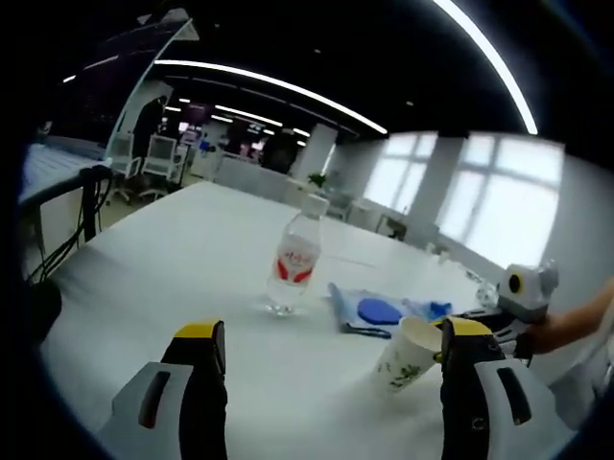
<question>From where this photo was taken, how far away is point [487, 233], in meters? Answer in JSON.</question>
<answer>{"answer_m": 1.96}</answer>
<question>From where this photo was taken, how far away is point [486, 161], in meters? Answer in JSON.</question>
<answer>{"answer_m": 2.07}</answer>
<question>From where this photo was taken, how far away is point [255, 363], in meters? Answer in JSON.</question>
<answer>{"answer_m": 0.18}</answer>
<question>From where this photo was taken, how far away is point [219, 122], in meters? Answer in JSON.</question>
<answer>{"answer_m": 4.26}</answer>
<question>From where this photo was taken, how far away is point [324, 338], in meters? Answer in JSON.</question>
<answer>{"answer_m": 0.27}</answer>
<question>From where this photo was taken, how far away is point [497, 190], in meters? Answer in JSON.</question>
<answer>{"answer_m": 1.90}</answer>
